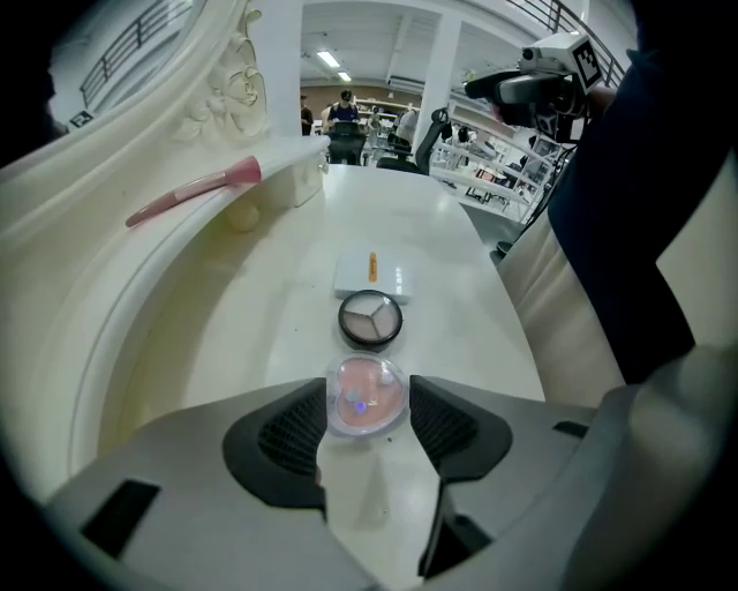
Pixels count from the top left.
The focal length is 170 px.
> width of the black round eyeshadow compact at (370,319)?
1.9 inches.
